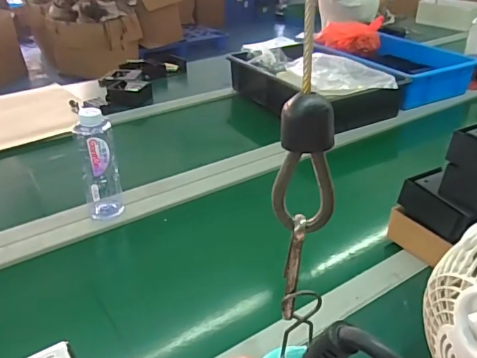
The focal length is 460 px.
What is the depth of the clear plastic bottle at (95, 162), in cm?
70.8
